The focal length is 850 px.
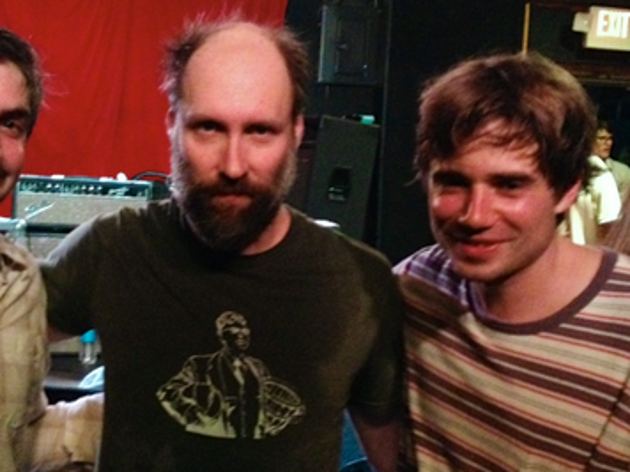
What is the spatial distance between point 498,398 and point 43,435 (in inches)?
31.9

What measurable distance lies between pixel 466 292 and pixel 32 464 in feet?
2.72

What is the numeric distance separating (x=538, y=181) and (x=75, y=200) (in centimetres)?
213

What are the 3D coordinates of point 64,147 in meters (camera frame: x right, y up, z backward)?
(-1.64, 0.58, -5.44)

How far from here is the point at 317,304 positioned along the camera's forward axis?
1.48 meters

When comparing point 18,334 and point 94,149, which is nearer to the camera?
point 18,334

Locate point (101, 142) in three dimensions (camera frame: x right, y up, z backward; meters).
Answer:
(-1.42, 0.62, -5.55)

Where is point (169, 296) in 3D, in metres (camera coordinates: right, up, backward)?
(-0.25, -0.10, -1.45)

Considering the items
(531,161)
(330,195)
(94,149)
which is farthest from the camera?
(94,149)

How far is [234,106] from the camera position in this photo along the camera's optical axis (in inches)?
54.9

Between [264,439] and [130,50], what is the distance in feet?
14.9

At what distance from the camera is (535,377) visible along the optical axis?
134 cm

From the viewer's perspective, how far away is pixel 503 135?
4.36 feet

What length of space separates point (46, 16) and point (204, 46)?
4187mm

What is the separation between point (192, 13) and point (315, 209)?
6.02ft

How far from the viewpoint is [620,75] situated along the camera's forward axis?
21.5ft

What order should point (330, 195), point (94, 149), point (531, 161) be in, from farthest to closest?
1. point (94, 149)
2. point (330, 195)
3. point (531, 161)

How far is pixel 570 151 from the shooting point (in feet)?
4.45

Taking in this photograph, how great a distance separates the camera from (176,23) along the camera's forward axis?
553cm

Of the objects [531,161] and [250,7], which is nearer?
[531,161]

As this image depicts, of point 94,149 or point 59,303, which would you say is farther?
point 94,149

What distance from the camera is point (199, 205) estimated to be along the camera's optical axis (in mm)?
1402

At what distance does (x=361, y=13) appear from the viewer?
5.16 m
